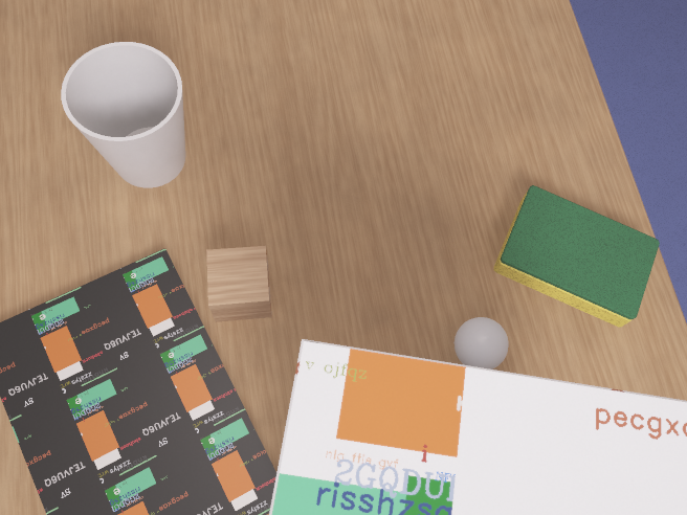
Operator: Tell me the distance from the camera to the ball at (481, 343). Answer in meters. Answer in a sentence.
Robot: By my estimate, the ball at (481, 343) is 0.502m from the camera.
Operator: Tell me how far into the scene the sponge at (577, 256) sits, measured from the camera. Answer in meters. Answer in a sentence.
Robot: From the lens, the sponge at (577, 256) is about 0.541m away.
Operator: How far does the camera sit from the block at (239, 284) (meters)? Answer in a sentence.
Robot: In camera coordinates, the block at (239, 284) has a depth of 0.506m.
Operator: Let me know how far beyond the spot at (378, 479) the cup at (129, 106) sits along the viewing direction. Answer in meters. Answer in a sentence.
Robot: Along the viewing axis, the cup at (129, 106) lies beyond the spot at (378, 479) by 0.347m.
